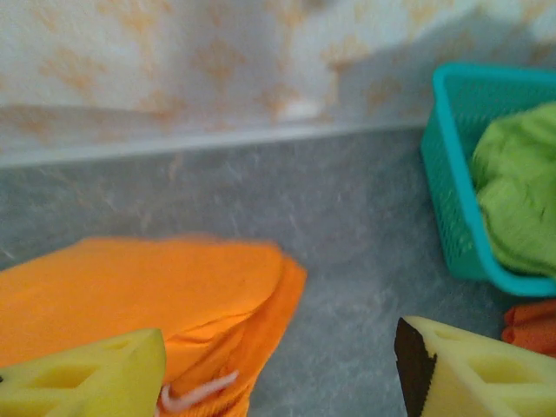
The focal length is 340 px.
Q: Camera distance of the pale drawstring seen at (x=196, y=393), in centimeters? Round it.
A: About 29 cm from the camera.
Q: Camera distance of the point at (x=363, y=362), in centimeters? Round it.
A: About 35 cm from the camera.
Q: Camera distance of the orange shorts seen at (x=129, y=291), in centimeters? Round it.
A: About 32 cm from the camera.
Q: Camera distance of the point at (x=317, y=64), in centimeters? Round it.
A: About 39 cm from the camera.
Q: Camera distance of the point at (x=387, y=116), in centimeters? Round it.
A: About 49 cm from the camera.
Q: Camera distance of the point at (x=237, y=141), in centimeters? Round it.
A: About 44 cm from the camera.
